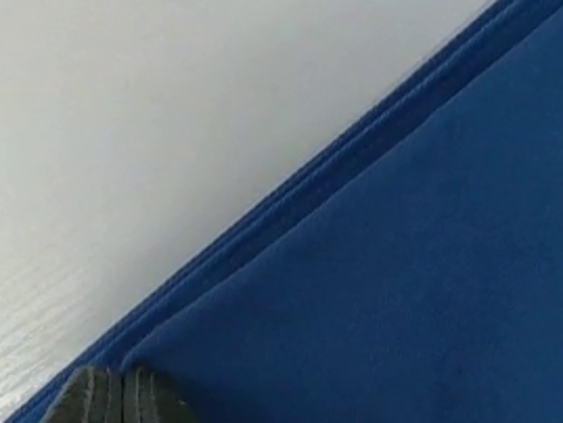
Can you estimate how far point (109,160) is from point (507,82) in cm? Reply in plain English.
Around 7.6 centimetres, point to point.
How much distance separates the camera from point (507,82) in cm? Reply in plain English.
Its depth is about 16.5 centimetres.
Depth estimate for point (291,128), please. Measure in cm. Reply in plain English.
Depth: 16.4 centimetres.
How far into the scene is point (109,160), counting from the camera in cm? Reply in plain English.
The depth is 16.2 centimetres.
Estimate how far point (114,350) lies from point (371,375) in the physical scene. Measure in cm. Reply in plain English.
I get 4.8 centimetres.
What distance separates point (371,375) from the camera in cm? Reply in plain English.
Depth: 15.5 centimetres.
